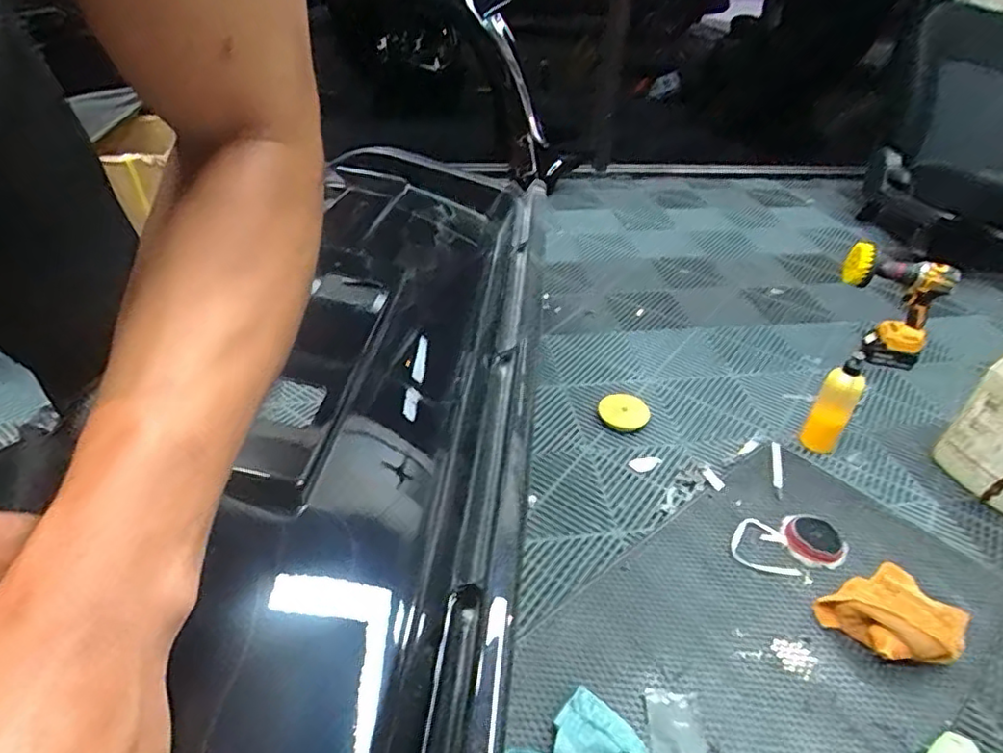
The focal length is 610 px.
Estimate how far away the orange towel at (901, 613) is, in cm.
83.7
